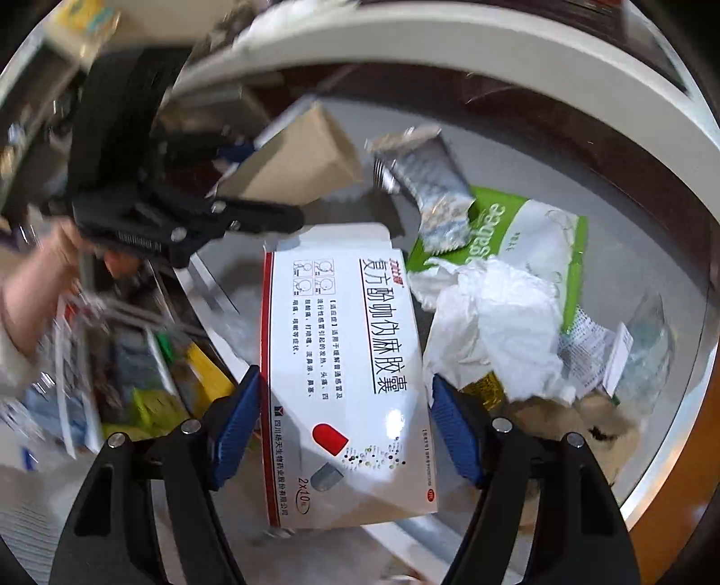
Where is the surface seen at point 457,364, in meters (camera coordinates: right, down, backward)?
(0.045, 0.025, -0.105)

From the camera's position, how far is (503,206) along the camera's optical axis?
0.157 metres

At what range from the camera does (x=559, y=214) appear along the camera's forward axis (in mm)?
136

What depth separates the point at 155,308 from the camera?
0.848 meters

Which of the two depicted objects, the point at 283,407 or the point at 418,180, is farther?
the point at 418,180

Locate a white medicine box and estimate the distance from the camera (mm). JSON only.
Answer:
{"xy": [347, 369], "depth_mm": 107}

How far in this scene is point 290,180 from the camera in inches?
5.72

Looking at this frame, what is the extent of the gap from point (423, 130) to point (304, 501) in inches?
10.11

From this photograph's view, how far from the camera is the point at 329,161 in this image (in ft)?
0.447

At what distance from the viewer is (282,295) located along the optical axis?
0.120 meters

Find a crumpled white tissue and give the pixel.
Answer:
(491, 329)

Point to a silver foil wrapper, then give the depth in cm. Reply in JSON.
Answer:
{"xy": [428, 185], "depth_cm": 16.9}

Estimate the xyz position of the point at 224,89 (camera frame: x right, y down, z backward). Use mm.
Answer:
(-240, -423, -386)

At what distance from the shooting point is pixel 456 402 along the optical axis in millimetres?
88

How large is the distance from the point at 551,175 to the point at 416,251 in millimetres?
134

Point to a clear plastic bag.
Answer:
[648, 342]

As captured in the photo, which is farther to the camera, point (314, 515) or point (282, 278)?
point (282, 278)

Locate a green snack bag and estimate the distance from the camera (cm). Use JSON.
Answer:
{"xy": [531, 230], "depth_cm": 14.0}

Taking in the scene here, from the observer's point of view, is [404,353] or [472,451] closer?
[472,451]

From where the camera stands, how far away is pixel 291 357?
0.354ft

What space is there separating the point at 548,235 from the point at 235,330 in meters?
0.256

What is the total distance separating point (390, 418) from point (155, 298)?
43.12 inches
